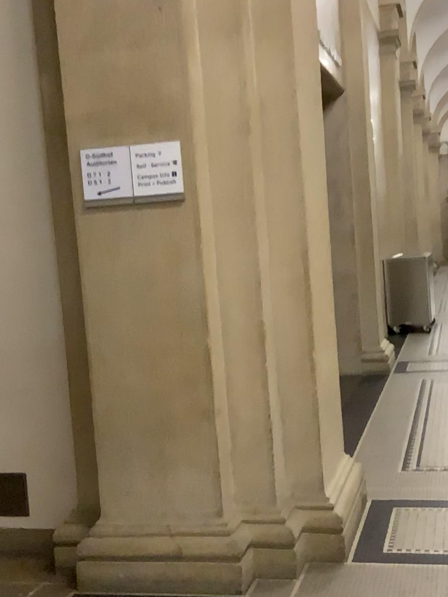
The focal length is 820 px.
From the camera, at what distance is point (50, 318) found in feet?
12.6

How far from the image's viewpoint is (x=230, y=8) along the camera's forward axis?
334 centimetres

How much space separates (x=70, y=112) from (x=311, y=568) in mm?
2125

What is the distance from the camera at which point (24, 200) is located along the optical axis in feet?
12.5

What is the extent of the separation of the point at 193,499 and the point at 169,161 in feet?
4.56

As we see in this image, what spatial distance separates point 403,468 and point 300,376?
1.39 metres

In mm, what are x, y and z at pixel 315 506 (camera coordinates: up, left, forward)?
(-923, -406, 3620)

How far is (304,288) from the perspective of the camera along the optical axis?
359cm

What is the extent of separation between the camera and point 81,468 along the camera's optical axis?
380 centimetres

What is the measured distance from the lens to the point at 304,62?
348 centimetres

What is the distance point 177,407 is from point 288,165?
112 centimetres

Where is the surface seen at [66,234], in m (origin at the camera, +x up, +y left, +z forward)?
(0.29, 0.70, 3.72)

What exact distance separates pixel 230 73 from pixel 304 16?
0.43m

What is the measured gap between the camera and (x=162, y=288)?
335cm

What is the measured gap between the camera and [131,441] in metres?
3.43

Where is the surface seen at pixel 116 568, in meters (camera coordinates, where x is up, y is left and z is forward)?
(-1.10, 0.44, 3.38)

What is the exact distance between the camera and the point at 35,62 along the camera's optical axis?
3.73 meters
